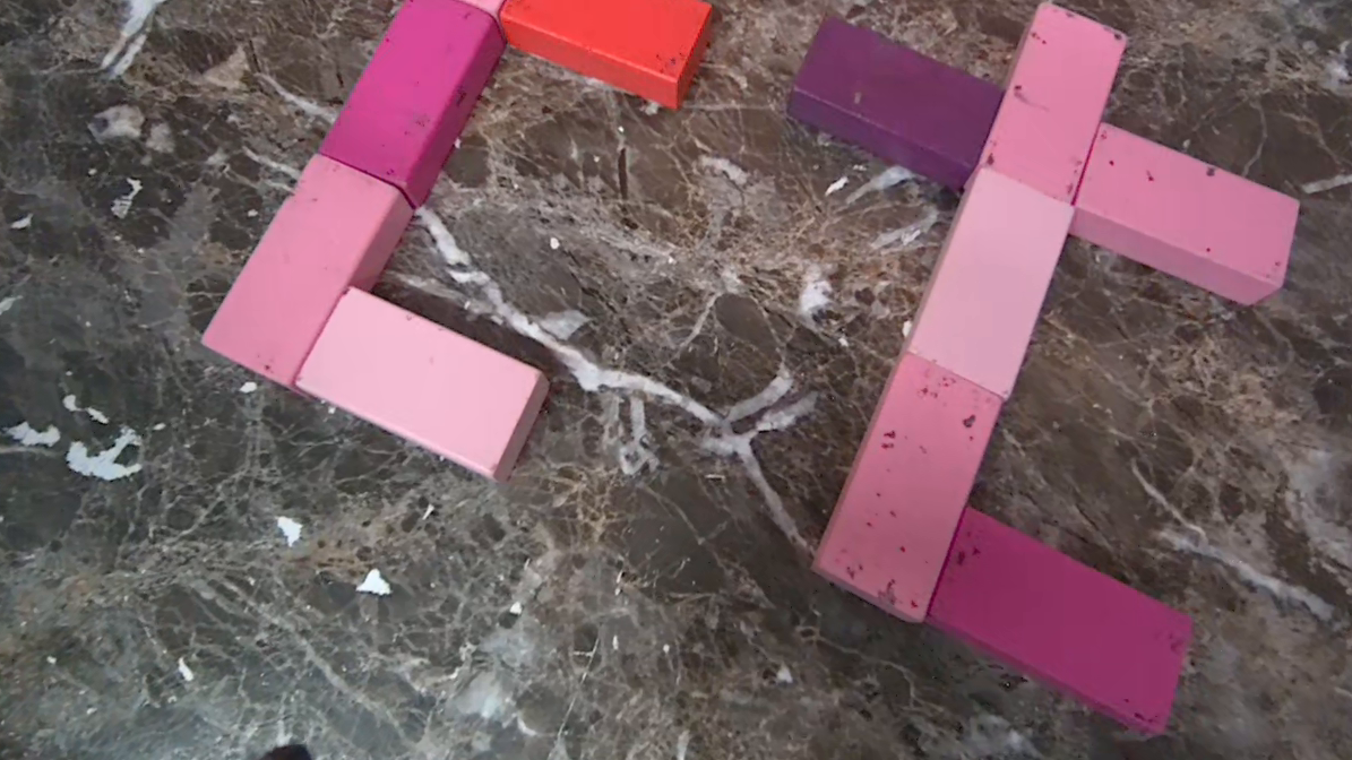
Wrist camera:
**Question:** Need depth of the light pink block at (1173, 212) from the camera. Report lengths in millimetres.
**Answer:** 221 mm

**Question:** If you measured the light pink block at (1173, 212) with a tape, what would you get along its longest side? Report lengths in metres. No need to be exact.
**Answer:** 0.06 m

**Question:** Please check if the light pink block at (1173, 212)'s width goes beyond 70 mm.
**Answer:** No

